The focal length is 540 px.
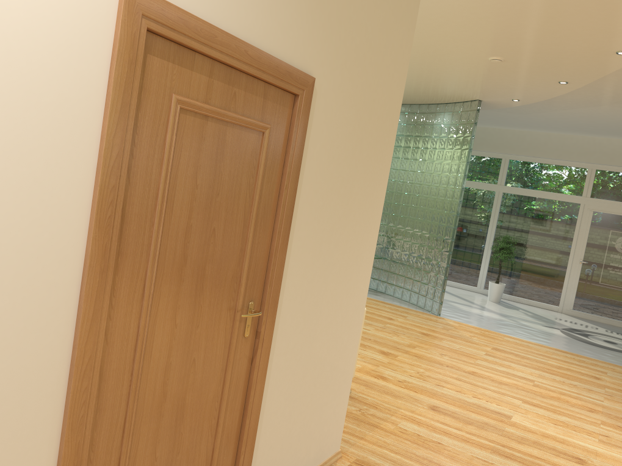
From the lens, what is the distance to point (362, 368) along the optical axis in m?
5.24

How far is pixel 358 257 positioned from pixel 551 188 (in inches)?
359

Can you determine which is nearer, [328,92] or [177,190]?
[177,190]

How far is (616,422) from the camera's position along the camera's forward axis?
494 centimetres

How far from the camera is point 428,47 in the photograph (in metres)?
5.89

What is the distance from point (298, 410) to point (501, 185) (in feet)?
31.8

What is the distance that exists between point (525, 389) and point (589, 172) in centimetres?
669

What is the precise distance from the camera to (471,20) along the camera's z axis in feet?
15.9

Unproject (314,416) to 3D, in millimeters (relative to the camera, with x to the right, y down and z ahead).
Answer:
(17, 1024, 3011)

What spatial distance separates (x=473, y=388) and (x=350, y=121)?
11.5 ft

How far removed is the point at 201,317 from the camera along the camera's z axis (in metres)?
2.03

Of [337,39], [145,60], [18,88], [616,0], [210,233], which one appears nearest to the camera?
[18,88]

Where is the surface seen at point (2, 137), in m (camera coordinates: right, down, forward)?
(-0.72, -0.22, 1.27)

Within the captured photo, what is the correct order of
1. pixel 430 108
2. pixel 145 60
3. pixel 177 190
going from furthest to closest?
pixel 430 108
pixel 177 190
pixel 145 60

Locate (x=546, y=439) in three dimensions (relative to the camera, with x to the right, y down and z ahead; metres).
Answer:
(1.86, 1.63, 4.27)

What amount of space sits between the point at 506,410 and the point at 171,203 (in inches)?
160

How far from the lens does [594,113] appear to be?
8435mm

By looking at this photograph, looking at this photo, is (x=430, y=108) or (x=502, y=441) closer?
(x=502, y=441)

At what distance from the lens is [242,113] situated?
79.1 inches

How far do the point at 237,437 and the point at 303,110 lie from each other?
1.46 metres

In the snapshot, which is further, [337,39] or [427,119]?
[427,119]

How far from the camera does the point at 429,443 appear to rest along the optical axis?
385cm

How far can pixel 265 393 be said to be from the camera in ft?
8.26
